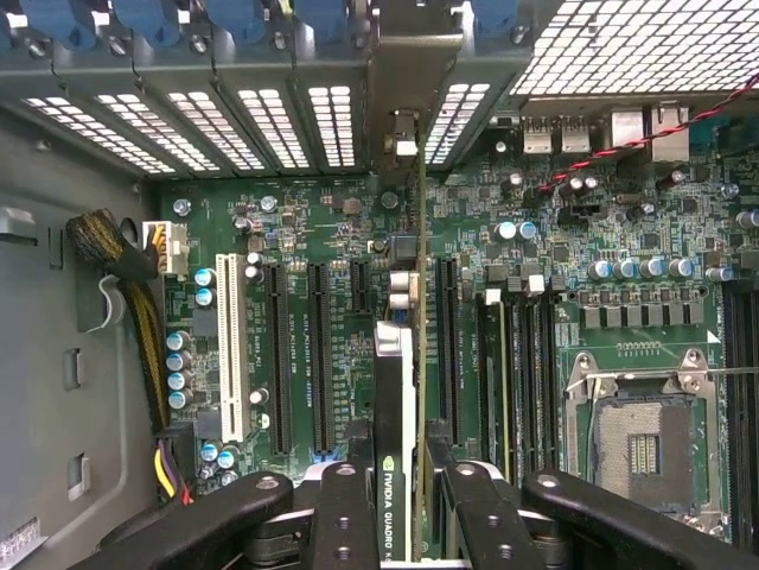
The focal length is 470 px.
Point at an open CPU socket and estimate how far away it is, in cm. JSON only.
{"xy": [640, 438], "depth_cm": 22.8}
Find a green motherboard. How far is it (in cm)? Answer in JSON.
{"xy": [569, 238], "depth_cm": 23.0}
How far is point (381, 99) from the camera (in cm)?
13.7
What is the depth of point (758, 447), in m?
0.230
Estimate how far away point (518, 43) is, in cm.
11.9
